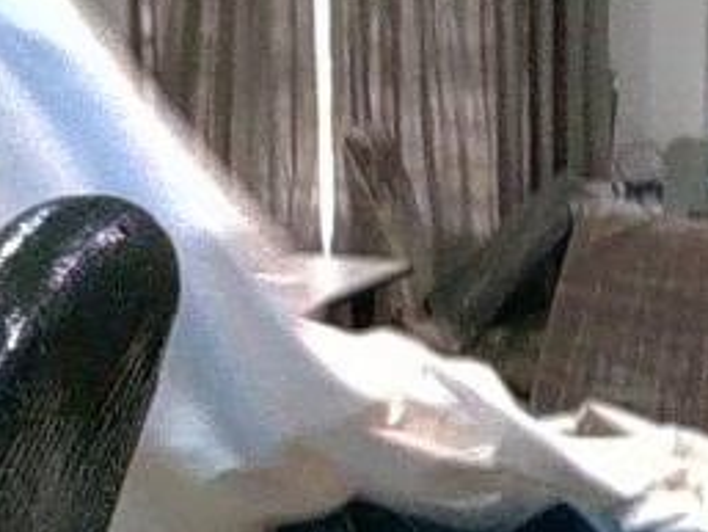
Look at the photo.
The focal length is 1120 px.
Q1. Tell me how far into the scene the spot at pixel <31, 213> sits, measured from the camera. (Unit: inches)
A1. about 3.8 inches

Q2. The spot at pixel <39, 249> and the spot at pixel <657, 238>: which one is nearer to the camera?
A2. the spot at pixel <39, 249>

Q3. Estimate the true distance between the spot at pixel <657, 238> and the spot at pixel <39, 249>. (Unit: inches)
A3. about 37.9 inches

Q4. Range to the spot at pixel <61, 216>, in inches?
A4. about 3.7 inches

